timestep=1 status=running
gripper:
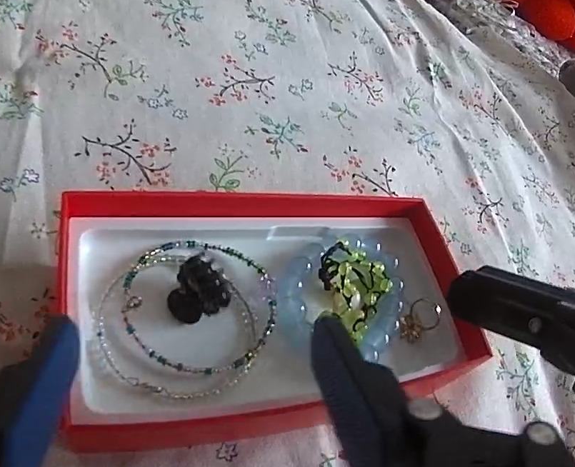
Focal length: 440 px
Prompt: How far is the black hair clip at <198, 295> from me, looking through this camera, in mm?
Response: Approx. 161mm.

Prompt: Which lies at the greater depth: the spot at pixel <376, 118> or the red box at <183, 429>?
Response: The spot at pixel <376, 118>.

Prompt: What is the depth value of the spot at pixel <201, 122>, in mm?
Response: Approx. 268mm.

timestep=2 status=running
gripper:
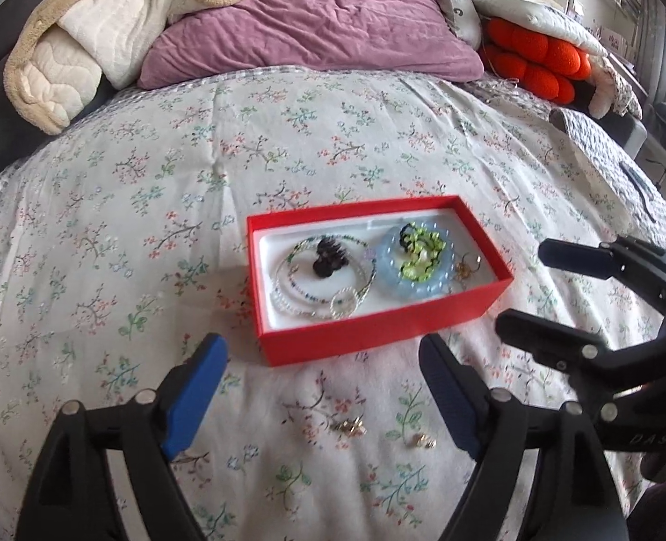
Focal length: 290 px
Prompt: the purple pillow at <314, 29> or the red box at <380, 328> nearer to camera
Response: The red box.

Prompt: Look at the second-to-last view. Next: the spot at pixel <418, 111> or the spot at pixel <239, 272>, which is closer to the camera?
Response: The spot at pixel <239, 272>.

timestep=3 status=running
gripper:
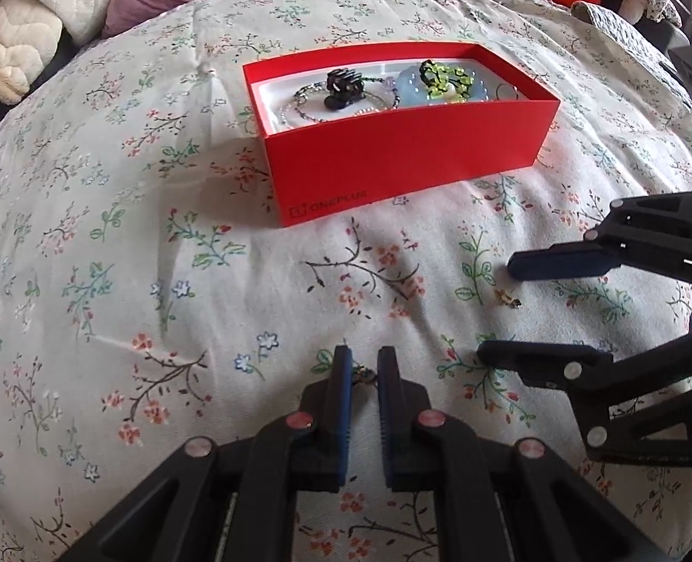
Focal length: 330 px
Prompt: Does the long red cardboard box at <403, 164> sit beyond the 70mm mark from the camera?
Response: Yes.

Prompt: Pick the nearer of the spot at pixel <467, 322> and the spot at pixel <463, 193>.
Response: The spot at pixel <467, 322>.

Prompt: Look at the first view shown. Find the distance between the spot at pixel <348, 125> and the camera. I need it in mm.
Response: Approx. 319mm.

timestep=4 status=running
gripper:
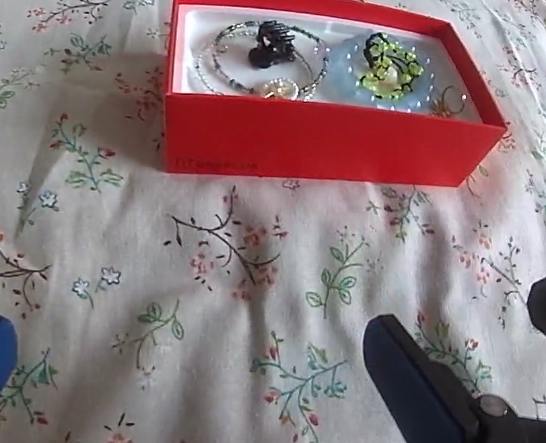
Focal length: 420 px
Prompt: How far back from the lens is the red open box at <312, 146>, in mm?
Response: Approx. 195mm.

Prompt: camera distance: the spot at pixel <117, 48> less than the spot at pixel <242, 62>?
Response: No.

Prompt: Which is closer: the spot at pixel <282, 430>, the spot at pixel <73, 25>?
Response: The spot at pixel <282, 430>.

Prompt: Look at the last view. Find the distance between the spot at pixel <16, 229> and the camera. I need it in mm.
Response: Approx. 168mm.

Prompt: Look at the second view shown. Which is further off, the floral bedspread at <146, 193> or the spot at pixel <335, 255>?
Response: The floral bedspread at <146, 193>.

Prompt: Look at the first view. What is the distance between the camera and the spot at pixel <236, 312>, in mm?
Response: Approx. 175mm.

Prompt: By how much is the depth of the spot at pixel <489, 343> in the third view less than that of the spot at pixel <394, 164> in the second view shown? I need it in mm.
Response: 190mm.

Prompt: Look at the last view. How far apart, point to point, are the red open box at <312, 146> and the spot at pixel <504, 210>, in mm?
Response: Approx. 138mm.

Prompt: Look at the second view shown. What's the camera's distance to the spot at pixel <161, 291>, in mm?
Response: Approx. 206mm.

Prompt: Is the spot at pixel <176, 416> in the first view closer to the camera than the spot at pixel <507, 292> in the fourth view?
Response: Yes.

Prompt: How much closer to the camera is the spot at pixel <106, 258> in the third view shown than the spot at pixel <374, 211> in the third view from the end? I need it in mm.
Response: 68mm.

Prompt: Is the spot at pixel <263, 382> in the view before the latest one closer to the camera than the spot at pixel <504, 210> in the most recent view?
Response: Yes.

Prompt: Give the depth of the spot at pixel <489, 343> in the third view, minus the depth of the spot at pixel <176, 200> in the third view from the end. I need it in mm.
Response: -132mm.

